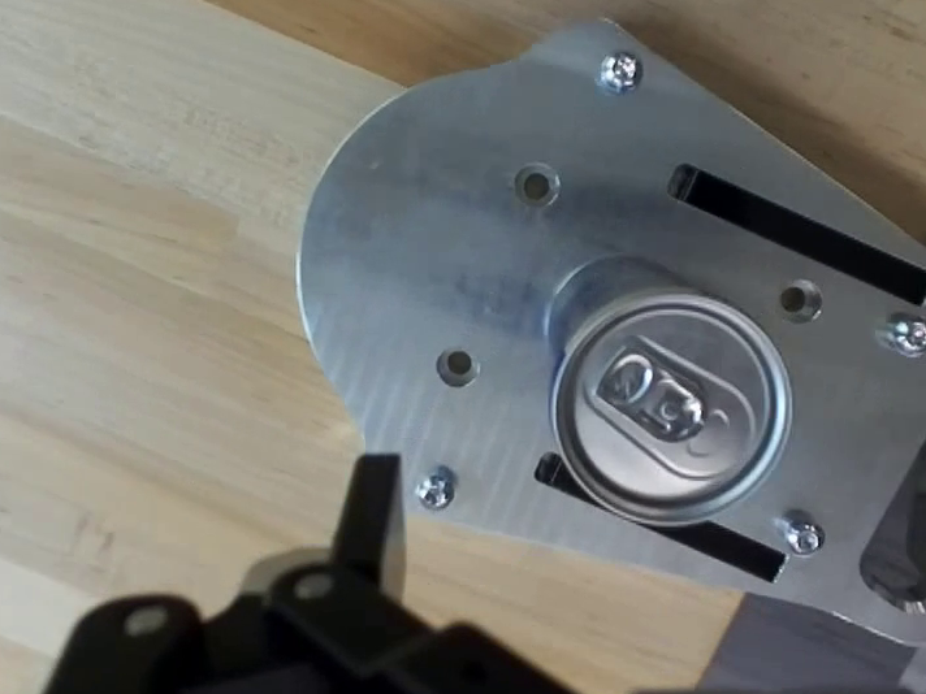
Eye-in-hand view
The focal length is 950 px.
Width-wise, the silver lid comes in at 84 mm.
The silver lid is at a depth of 333 mm.
